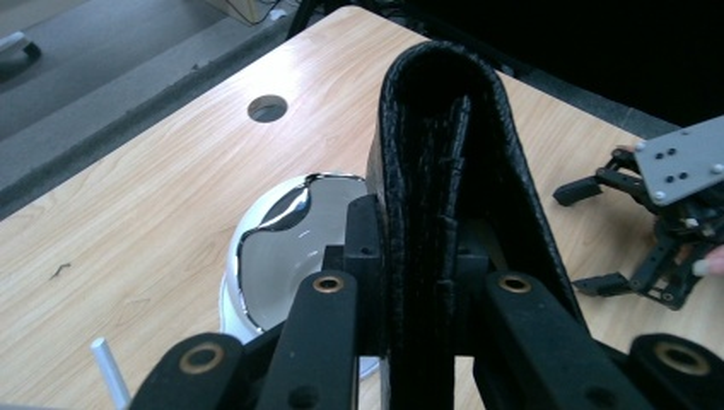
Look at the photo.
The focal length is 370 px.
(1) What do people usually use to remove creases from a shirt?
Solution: An iron
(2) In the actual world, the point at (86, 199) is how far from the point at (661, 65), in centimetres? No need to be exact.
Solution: 130
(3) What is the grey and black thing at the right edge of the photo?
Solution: A robot gripper
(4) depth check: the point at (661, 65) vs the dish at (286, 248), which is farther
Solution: point at (661, 65)
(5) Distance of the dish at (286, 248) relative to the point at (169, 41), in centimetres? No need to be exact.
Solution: 167
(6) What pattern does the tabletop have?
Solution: Wood grain
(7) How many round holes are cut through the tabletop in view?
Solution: One
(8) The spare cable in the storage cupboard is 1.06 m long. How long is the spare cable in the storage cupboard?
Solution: The spare cable is 1.06 m long.
